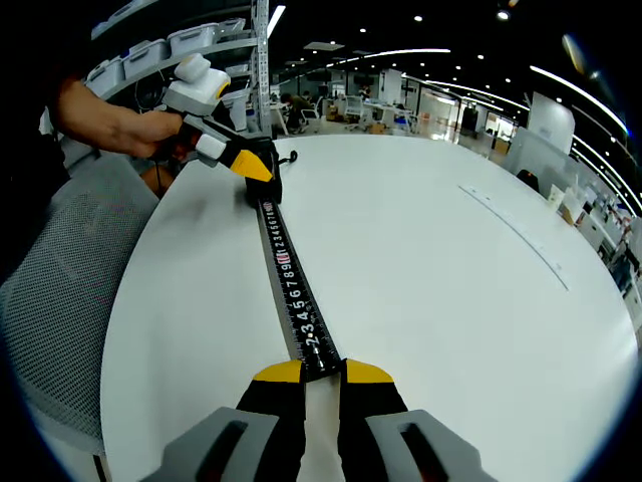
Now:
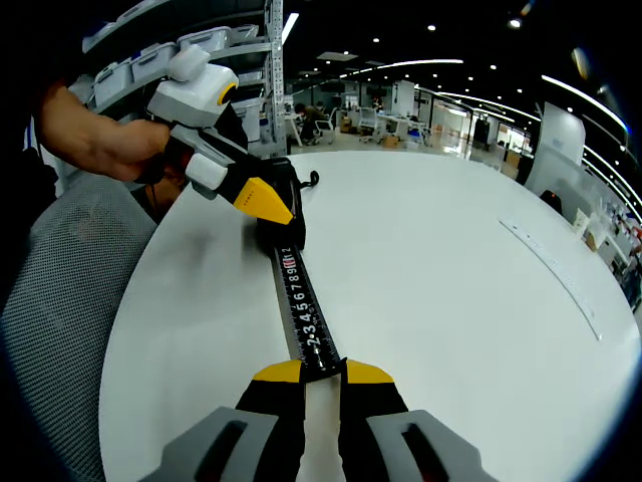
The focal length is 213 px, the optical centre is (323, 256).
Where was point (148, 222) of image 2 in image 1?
[152, 197]
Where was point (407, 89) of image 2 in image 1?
[394, 78]
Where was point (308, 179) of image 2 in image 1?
[288, 156]
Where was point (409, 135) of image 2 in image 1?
[396, 122]
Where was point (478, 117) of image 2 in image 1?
[467, 106]
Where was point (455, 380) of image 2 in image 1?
[399, 286]
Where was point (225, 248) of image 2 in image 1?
[220, 207]
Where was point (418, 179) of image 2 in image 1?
[387, 155]
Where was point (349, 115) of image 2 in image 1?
[335, 104]
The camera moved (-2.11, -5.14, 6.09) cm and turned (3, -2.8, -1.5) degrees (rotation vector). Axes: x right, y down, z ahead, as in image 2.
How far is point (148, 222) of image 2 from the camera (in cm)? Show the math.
Match in image 1: (152, 197)
Lens distortion: too large to triangulate
Estimated depth ≈ 27.2 cm
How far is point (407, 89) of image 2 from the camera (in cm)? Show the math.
Match in image 1: (394, 78)
Lens distortion: too large to triangulate
Estimated depth ≈ 406.1 cm
